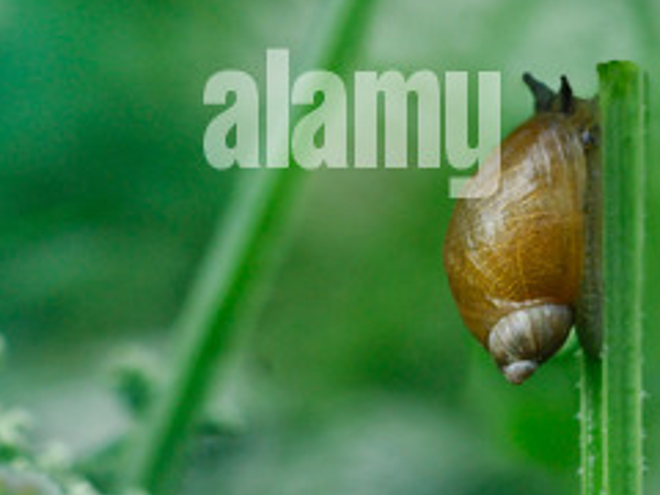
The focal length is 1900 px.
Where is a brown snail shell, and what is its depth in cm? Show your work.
Pixel: (526, 235)
Opposite edges: (504, 375), (565, 78)
Apparent size = √((565 - 504)² + (375 - 78)²) = 303 px
True size ≈ 1.6 cm
Distance = focal length · true size / apparent size = 1900 · 1.6 / 303 = 10.0 cm
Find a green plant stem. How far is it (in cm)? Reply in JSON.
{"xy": [265, 196], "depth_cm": 11.5}
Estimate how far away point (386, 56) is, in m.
0.120
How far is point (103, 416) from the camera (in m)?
0.117
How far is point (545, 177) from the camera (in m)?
0.099
